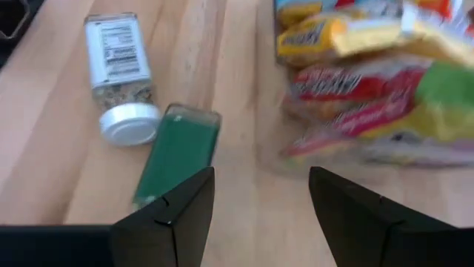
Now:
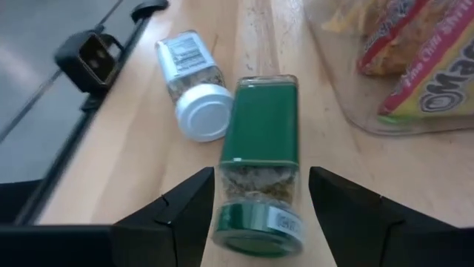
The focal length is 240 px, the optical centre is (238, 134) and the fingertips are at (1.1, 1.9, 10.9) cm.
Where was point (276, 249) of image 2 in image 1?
out of view
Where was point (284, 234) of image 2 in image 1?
out of view
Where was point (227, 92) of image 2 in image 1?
[156, 111]
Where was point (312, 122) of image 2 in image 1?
[227, 146]
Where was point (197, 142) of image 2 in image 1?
[118, 146]
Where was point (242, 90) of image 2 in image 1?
[170, 121]
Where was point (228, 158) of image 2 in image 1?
[143, 194]
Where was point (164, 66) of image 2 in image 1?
[92, 59]
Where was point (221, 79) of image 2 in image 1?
[152, 93]
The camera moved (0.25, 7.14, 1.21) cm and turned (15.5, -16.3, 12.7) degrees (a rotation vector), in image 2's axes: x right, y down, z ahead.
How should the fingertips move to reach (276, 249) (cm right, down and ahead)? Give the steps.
Same point in image 1: out of view, so can't triangulate
Estimated depth ≈ 11.2 cm
Right of the camera = (x - centre x) × depth / focal length = (276 - 238) × 11.2 / 240 = 1.8 cm
Down from the camera = (y - centre y) × depth / focal length = (249 - 134) × 11.2 / 240 = 5.4 cm
Offset = (right, down, depth) - fingertips = (1.8, 5.4, 11.2) - (1.1, 1.9, 10.9) = (0.7, 3.5, 0.3) cm
Between the fingers? no
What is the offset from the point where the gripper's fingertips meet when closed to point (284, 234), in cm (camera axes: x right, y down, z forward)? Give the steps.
Same point in image 1: out of view, so can't triangulate
Estimated depth ≈ 9.9 cm
Right of the camera = (x - centre x) × depth / focal length = (284 - 238) × 9.9 / 240 = 1.9 cm
Down from the camera = (y - centre y) × depth / focal length = (234 - 134) × 9.9 / 240 = 4.1 cm
Offset = (right, down, depth) - fingertips = (1.9, 4.1, 9.9) - (1.1, 1.9, 10.9) = (0.8, 2.2, -1.0) cm
Between the fingers? maybe
